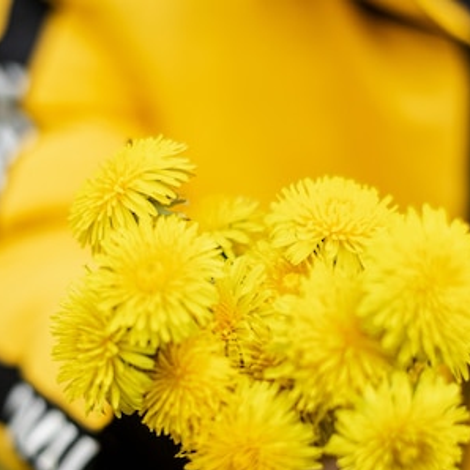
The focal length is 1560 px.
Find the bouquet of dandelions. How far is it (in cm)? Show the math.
Location: (276, 330)
Edges: (87, 270), (459, 393)
Apparent size = sqrt((459 - 87)^2 + (393 - 270)^2) = 392 px
True size ≈ 10.4 cm
Distance from the camera = focal length * true size / apparent size = 1560 * 10.4 / 392 = 41.4 cm
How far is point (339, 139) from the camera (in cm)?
69.0
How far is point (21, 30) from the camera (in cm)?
73.4
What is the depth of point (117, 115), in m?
0.723
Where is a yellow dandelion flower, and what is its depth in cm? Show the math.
Location: (429, 290)
Edges: (407, 215), (456, 377)
Apparent size = sqrt((456 - 407)^2 + (377 - 215)^2) = 169 px
True size ≈ 4.5 cm
Distance from the camera = focal length * true size / apparent size = 1560 * 4.5 / 169 = 41.5 cm
